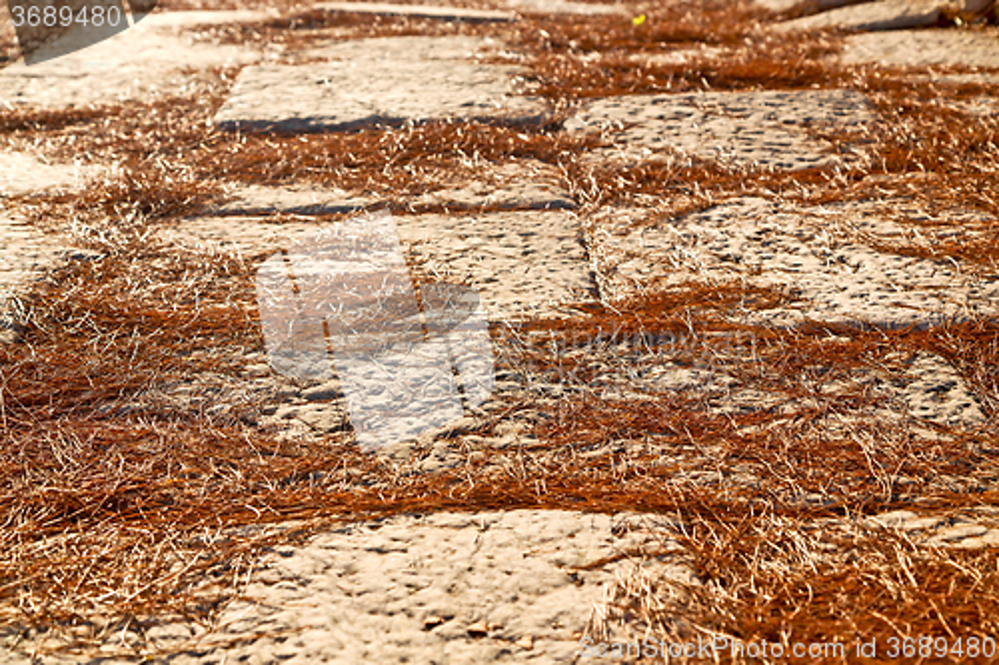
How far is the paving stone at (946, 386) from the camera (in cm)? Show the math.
Edges: (904, 402), (979, 402)
Actual size ≈ 16.0 cm
Size in pixels = 979 - 904 = 75 px
Focal length ≈ 760 px
Distance from the camera = focal length × actual size / size in pixels = 760 × 16.0 / 75 = 162.1 cm
